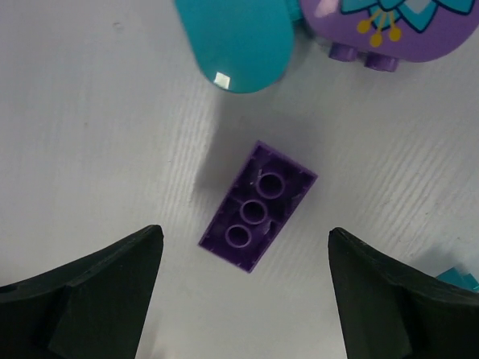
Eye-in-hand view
Prompt: How far is the purple brick at (258, 207) from where the picture was taken?
Response: 15.1 cm

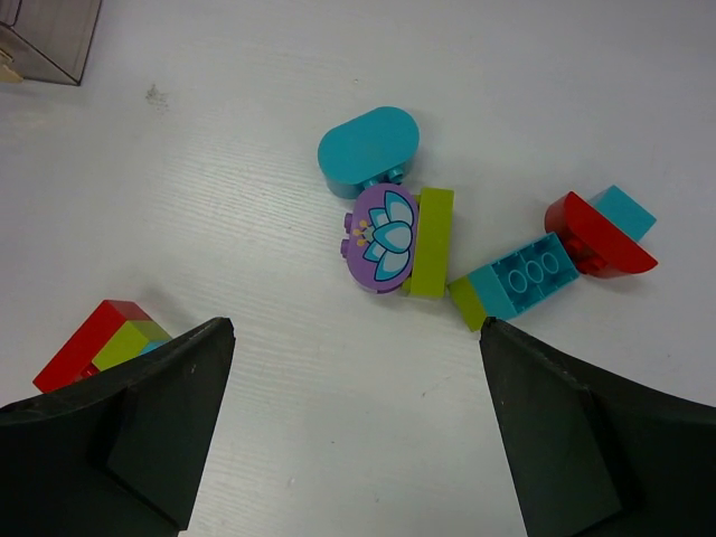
Prompt: How far is the multicoloured brick at (95, 341) from where the picture was taken?
Response: 25.4 cm

